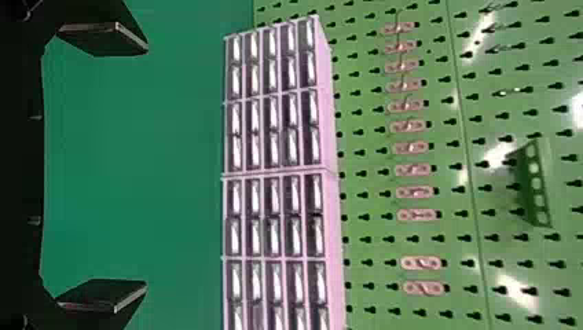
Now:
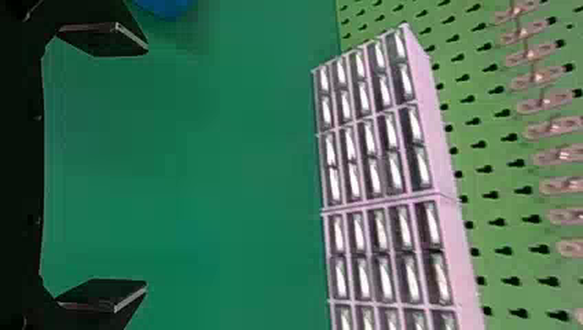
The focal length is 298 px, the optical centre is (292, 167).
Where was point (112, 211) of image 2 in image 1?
out of view
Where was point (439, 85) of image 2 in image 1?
[335, 76]
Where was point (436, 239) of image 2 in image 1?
[318, 205]
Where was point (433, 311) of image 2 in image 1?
[309, 262]
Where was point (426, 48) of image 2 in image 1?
[330, 41]
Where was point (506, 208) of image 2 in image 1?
[370, 184]
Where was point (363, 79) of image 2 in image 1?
[274, 57]
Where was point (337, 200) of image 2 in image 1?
[238, 166]
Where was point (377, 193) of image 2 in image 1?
[274, 163]
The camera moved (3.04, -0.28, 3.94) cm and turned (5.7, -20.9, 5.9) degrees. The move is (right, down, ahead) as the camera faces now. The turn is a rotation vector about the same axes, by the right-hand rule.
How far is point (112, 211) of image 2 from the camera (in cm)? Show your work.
Same point in image 1: out of view, so can't triangulate
Depth by eye ≈ 30.8 cm
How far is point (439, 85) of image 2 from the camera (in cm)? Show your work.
Same point in image 1: (335, 76)
Lens distortion: small
With the camera's turn undone = (335, 76) rotated by (-5.7, 20.9, -5.9) degrees = (445, 88)
Shift in x = 445 - 439 = 6 px, too small to triangulate
Depth by eye ≈ 64.7 cm
